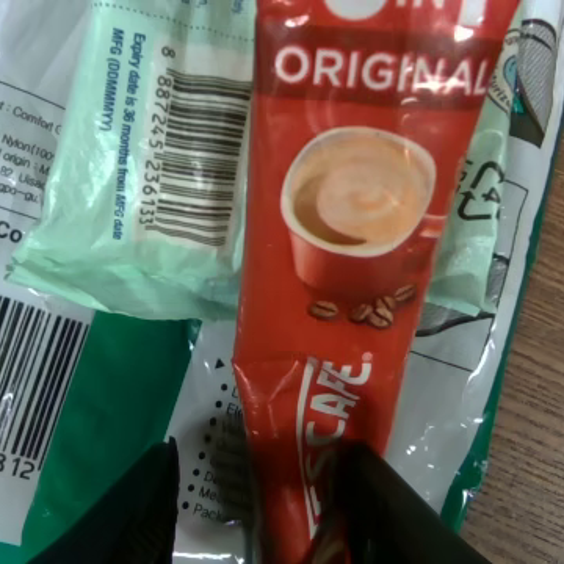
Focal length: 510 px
what's the in-plane offset to the orange pouch from the tool tip's line
Use millimeters. Return JSON. Positive means right and up. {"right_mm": 14, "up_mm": 69}
Tell me how far into the scene the orange pouch sits, measured from the camera. Use millimeters. Return JSON. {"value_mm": 60}
